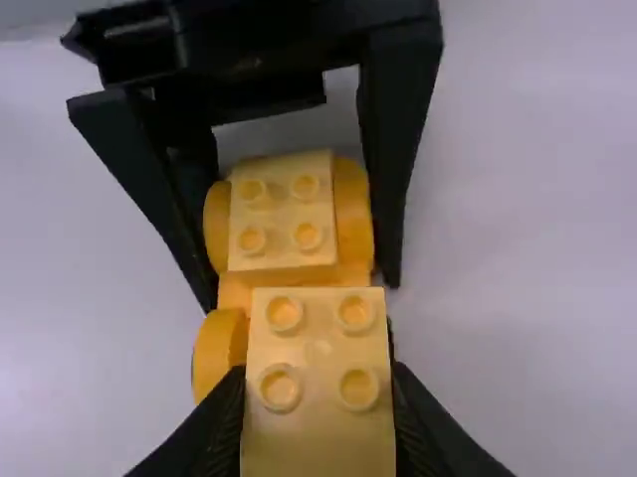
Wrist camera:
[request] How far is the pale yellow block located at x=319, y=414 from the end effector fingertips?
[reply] 1.5 cm.
